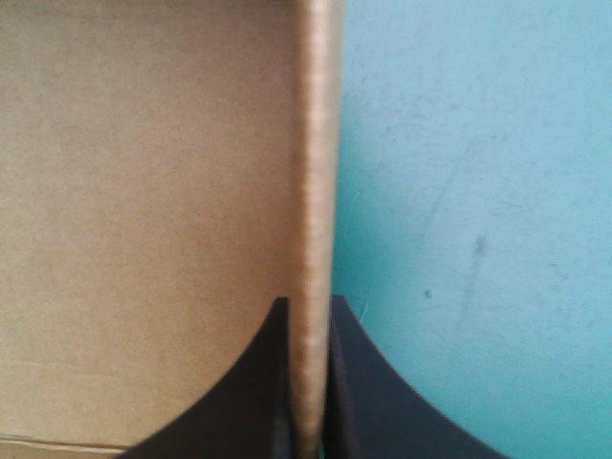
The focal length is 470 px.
Tell me the distance between the point at x=608, y=167 and the point at x=54, y=303. [centimeters] Return JSON. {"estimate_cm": 27.1}
Tell me the distance between the point at x=284, y=441 and the point at x=149, y=94. [centimeters] Return JSON. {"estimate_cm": 13.5}
Tell me the distance between the point at x=580, y=306 and the point at x=148, y=231. [centimeters] Return JSON. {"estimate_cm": 22.4}
Tell me if the point at x=608, y=167 is beyond 20 cm from the camera. Return JSON. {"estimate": true}
